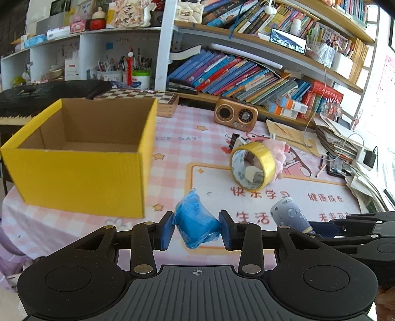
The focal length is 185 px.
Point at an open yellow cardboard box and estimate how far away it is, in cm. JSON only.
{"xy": [81, 156], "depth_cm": 17.7}
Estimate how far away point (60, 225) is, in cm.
21.2
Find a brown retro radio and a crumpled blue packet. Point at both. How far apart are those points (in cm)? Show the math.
Brown retro radio: at (235, 115), depth ~ 54.6 cm
Crumpled blue packet: at (195, 222), depth ~ 12.8 cm
Difference in the image plane ~ 24.0 cm
Depth difference = 54.6 - 12.8 = 41.8 cm
Total distance = sqrt(difference in the image plane**2 + depth difference**2) = sqrt(24.0**2 + 41.8**2) = 48.2 cm
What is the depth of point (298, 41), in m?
0.501
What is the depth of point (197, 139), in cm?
47.5
